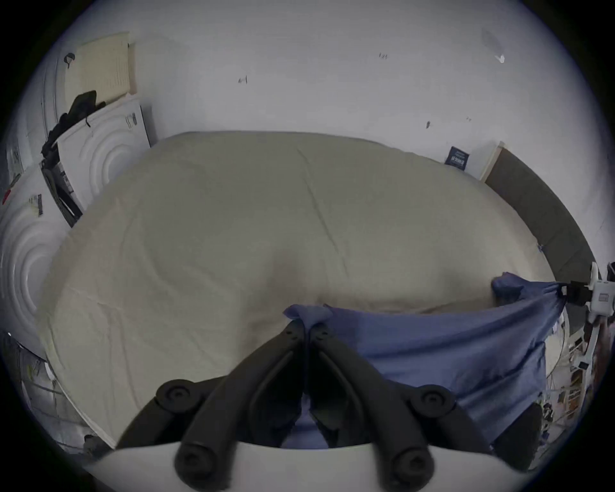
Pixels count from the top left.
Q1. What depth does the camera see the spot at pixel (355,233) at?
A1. 32.0 cm.

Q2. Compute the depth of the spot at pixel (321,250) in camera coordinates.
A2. 28.8 cm.

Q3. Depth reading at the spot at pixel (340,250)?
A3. 29.0 cm.

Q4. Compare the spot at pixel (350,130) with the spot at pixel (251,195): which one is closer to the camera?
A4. The spot at pixel (251,195).

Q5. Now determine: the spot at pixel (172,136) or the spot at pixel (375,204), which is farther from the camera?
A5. The spot at pixel (172,136).

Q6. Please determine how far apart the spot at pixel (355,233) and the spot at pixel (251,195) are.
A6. 22.5 cm.

